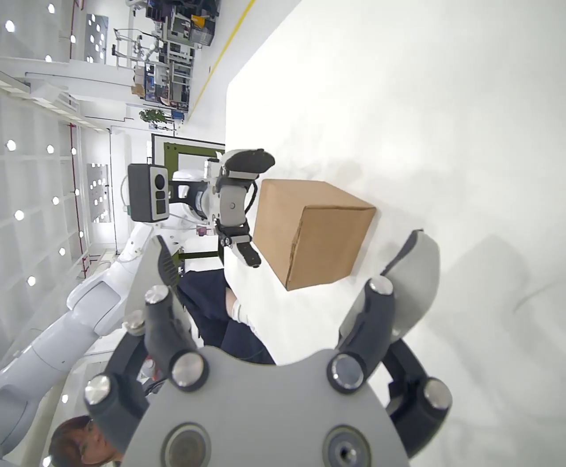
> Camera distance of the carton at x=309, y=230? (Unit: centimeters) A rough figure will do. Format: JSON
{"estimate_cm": 17}
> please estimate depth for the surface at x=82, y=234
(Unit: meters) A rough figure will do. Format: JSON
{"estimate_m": 5.39}
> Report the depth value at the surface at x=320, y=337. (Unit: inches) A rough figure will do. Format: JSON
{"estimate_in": 11}
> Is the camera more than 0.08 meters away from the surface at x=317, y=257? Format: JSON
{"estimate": true}
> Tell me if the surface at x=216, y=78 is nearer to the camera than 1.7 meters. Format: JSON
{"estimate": false}
